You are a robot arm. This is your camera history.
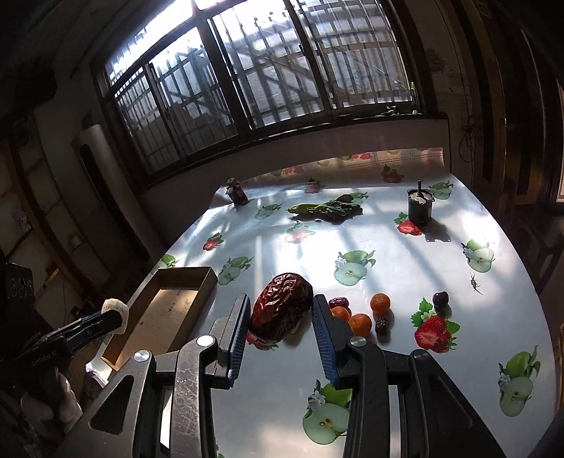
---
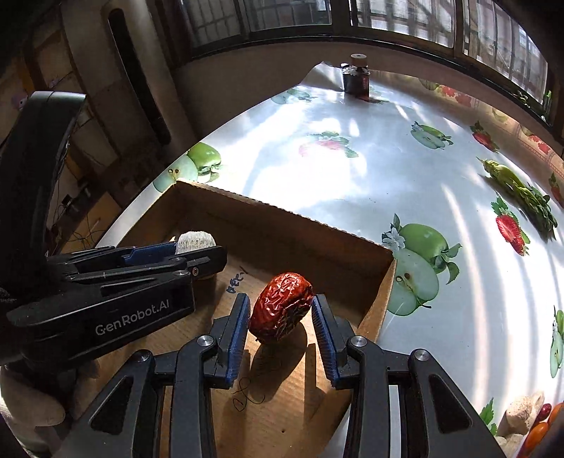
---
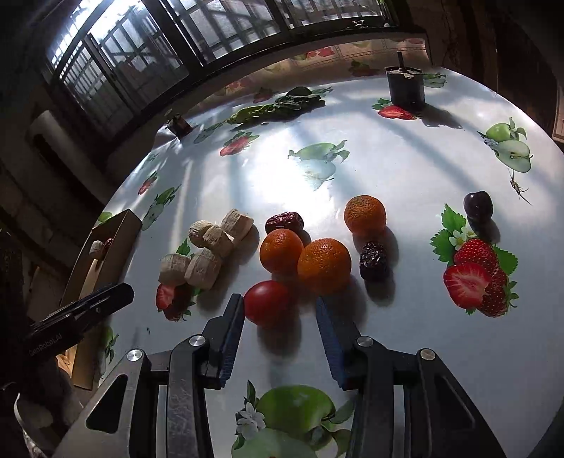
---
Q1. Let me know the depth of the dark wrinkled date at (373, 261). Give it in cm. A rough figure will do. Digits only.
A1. 13

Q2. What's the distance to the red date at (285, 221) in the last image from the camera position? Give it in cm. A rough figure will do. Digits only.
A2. 17

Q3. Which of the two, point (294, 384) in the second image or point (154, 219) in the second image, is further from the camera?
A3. point (154, 219) in the second image

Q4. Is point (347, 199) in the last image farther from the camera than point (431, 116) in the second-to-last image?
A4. nope

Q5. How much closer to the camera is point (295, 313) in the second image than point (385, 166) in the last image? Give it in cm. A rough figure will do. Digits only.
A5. 7

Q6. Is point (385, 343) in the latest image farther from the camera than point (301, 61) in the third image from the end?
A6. nope

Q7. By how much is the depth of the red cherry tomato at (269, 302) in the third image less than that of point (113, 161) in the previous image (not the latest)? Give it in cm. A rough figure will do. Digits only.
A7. 116

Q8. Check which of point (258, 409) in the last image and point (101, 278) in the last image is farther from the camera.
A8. point (101, 278) in the last image

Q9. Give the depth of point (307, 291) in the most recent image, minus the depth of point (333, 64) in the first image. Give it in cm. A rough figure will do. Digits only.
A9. -83

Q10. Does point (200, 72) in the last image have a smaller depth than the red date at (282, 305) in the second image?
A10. nope

